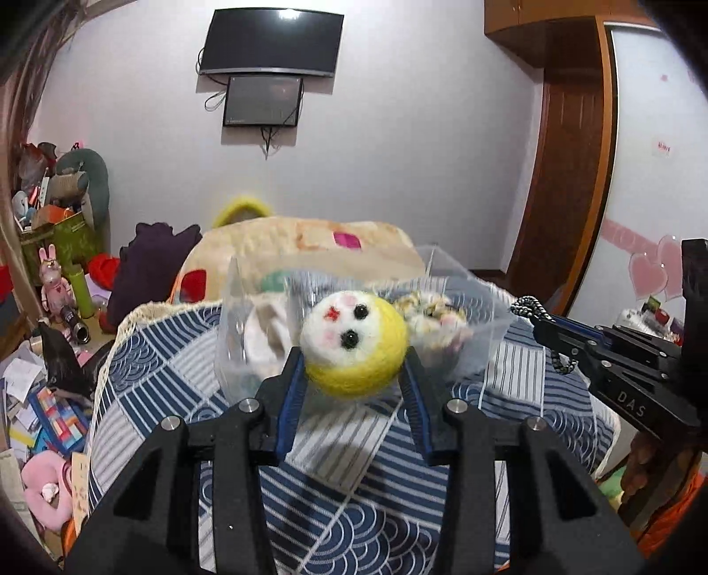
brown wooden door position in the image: 562,177
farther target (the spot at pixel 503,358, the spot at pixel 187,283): spot at pixel 187,283
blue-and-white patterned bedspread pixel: 345,447
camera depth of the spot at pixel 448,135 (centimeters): 153.6
